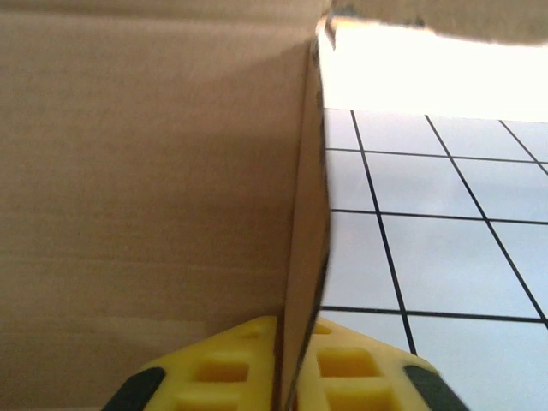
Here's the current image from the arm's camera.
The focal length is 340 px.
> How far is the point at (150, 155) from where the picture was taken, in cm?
7.8 centimeters
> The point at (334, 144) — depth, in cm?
38.7 centimeters
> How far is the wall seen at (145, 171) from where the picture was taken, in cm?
8.0 centimeters
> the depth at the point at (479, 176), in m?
0.354 meters
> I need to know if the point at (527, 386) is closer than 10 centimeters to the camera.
no
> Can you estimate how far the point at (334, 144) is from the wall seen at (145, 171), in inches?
13.0 inches
